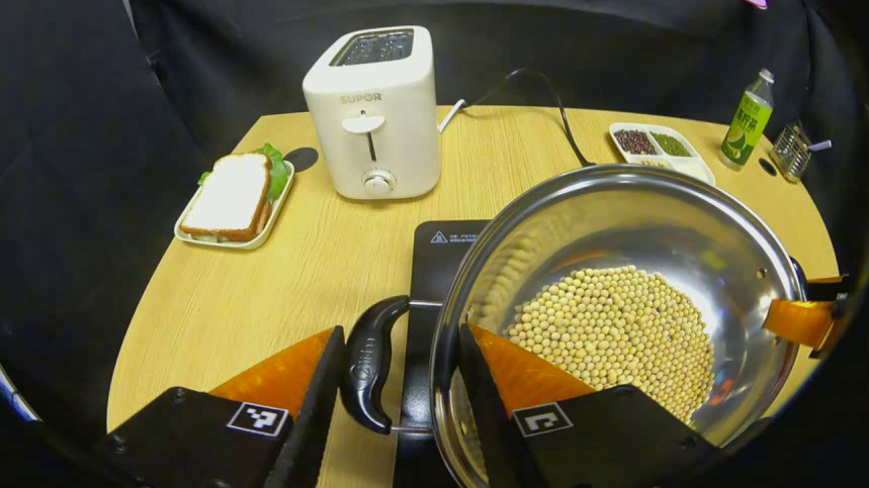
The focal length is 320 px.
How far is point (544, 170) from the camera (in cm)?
37.1
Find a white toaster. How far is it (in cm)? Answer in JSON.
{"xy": [369, 82], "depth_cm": 23.9}
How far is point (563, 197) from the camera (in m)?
0.179
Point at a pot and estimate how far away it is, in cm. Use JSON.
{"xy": [612, 215], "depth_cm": 19.3}
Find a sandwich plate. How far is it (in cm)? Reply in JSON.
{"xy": [253, 244], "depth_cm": 28.9}
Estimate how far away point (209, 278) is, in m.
0.276
